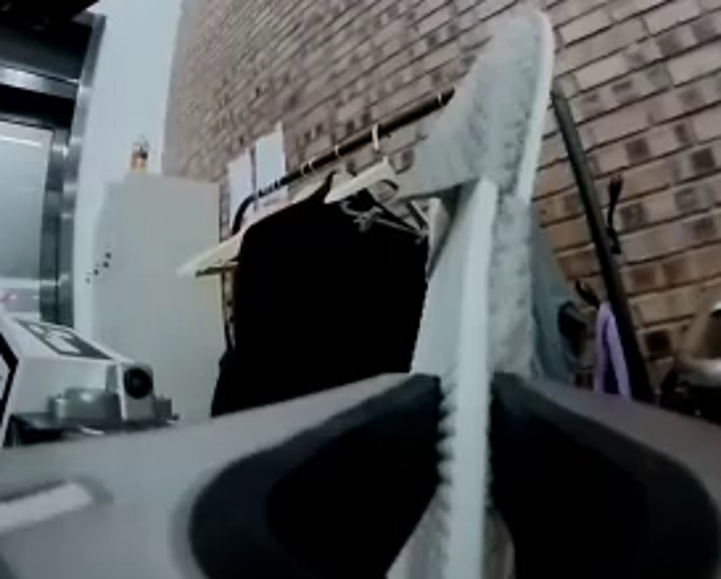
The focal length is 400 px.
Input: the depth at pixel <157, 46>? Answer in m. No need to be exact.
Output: 2.54 m.
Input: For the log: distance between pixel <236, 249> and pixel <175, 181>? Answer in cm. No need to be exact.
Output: 106 cm.
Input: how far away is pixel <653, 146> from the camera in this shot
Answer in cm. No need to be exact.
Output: 57 cm.
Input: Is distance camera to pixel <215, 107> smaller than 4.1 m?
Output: Yes.
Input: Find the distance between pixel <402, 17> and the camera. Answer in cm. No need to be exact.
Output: 100 cm.
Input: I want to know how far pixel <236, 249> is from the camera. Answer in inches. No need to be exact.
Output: 37 in.
